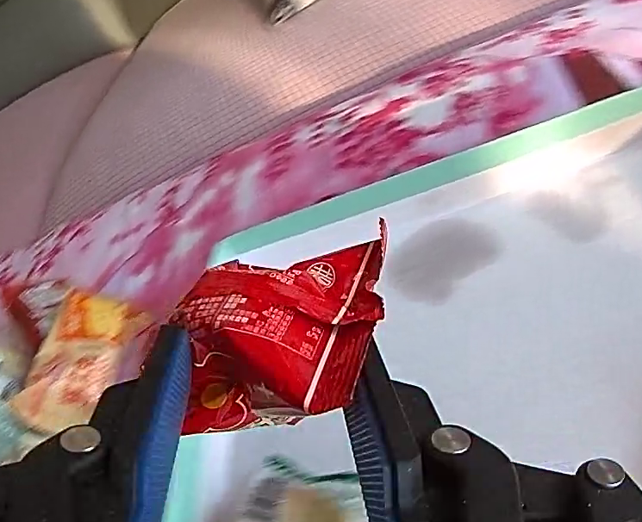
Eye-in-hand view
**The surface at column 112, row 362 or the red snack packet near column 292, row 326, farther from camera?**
The surface at column 112, row 362 is the farther one.

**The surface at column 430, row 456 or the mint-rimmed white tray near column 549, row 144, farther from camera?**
The mint-rimmed white tray near column 549, row 144 is the farther one.

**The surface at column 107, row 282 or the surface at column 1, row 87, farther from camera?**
The surface at column 1, row 87 is the farther one.

